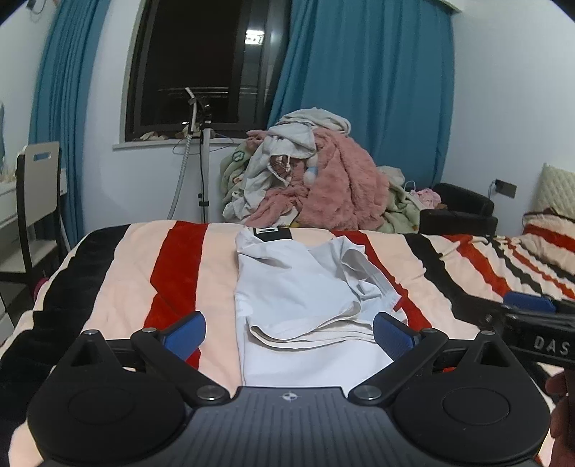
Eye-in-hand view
Do you have the striped blanket in sight? Answer: yes
